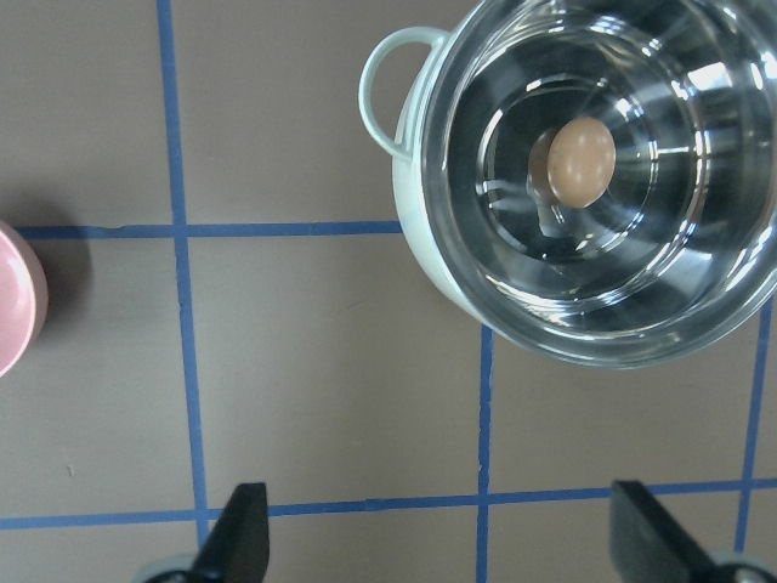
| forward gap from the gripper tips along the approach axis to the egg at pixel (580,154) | 22 centimetres |
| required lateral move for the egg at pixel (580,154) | Right |
